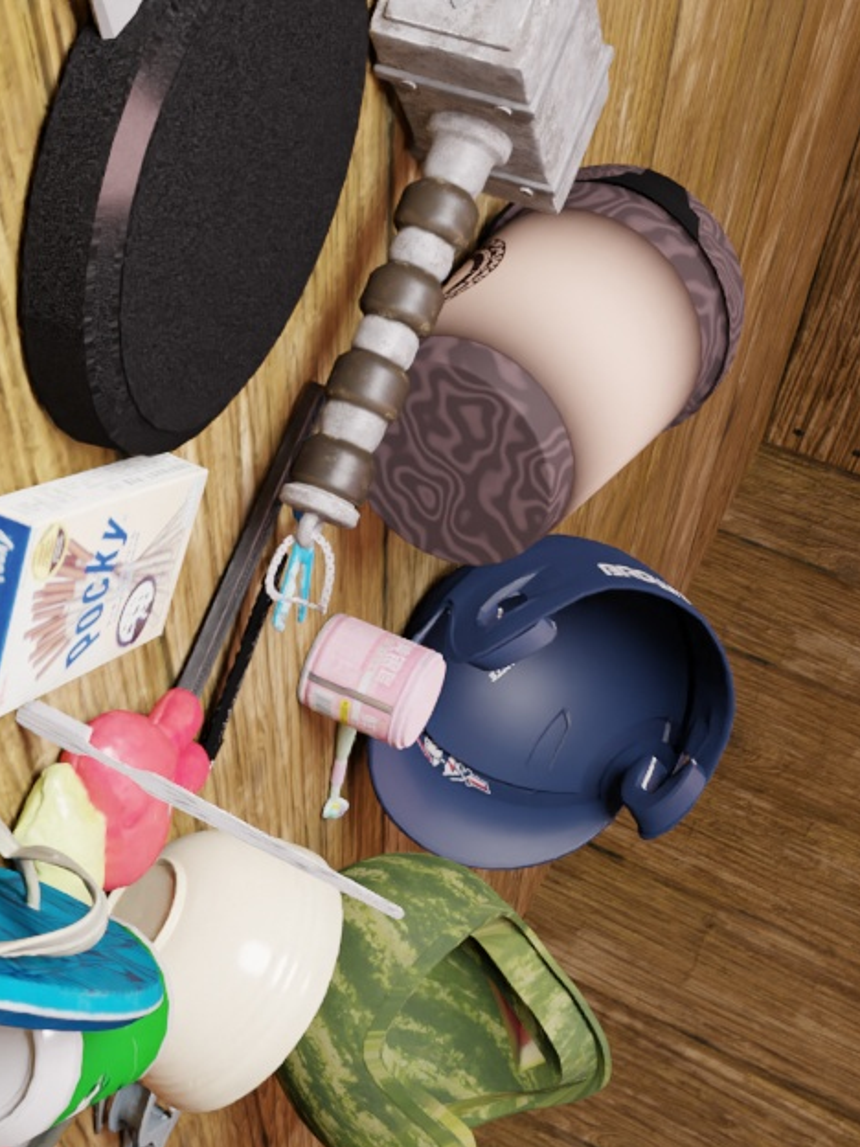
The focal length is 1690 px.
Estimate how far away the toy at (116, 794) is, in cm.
78.7
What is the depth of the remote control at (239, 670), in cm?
92.0
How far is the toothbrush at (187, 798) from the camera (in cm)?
69.4
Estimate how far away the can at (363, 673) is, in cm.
108.8
